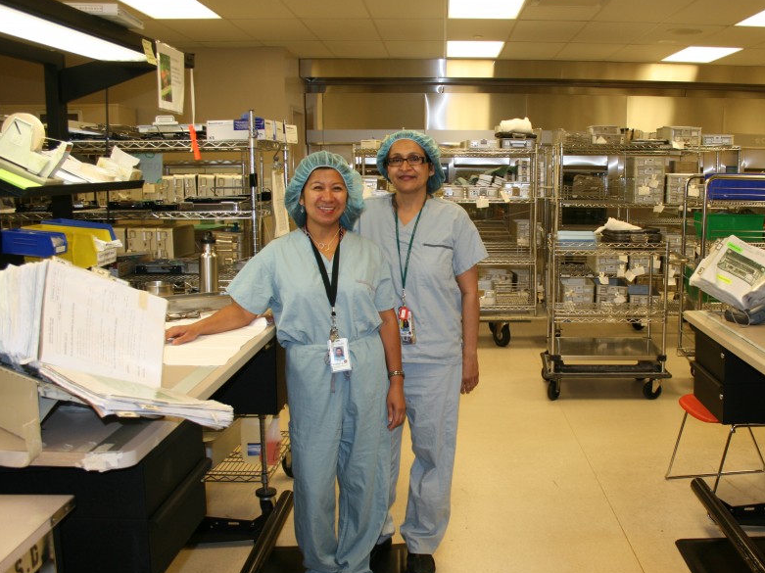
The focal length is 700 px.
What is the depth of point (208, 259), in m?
2.979
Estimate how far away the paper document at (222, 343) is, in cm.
202.9
